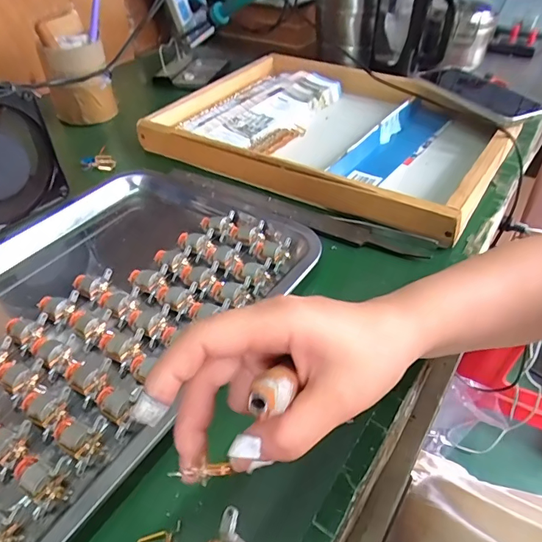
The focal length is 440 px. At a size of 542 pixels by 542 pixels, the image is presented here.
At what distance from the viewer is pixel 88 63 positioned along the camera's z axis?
61.5cm

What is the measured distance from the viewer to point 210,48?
0.949 m

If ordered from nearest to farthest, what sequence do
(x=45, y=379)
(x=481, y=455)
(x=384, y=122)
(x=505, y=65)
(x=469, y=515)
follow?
(x=45, y=379)
(x=469, y=515)
(x=384, y=122)
(x=505, y=65)
(x=481, y=455)

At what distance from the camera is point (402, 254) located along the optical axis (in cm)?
39.9

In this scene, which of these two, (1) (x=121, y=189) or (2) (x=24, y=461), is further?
(1) (x=121, y=189)

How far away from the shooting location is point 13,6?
2.104 feet

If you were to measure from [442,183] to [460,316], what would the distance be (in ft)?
0.999

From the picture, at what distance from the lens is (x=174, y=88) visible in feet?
2.467

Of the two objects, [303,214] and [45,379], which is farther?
[303,214]

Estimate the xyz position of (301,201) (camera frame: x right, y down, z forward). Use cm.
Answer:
(3.3, -7.5, 47.2)

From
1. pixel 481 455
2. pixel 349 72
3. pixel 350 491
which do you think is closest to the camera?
pixel 350 491

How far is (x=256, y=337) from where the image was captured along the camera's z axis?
0.607ft

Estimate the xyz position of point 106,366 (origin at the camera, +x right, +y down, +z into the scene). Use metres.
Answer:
(-0.112, 0.065, 0.300)

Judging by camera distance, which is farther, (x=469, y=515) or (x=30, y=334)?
(x=469, y=515)

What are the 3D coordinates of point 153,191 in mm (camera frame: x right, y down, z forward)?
(-130, -88, 486)

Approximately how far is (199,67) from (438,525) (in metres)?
0.780

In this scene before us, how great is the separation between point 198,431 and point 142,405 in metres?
0.033

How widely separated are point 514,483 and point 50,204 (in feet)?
3.696

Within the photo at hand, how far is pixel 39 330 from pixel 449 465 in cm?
47.4

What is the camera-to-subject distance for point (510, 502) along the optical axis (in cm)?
41.8

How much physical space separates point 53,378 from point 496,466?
3.476 feet

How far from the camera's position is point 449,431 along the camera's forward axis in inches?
40.60

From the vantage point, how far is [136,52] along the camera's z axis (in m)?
0.870
